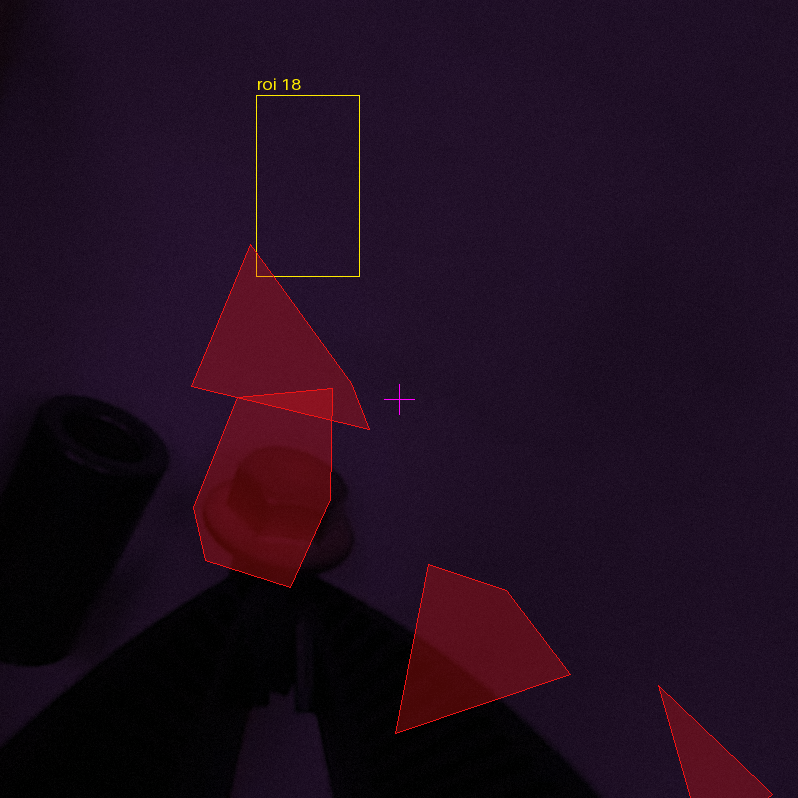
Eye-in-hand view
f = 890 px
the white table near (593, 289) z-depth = 11.2 cm
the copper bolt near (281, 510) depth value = 11.4 cm
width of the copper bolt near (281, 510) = 1.9 cm
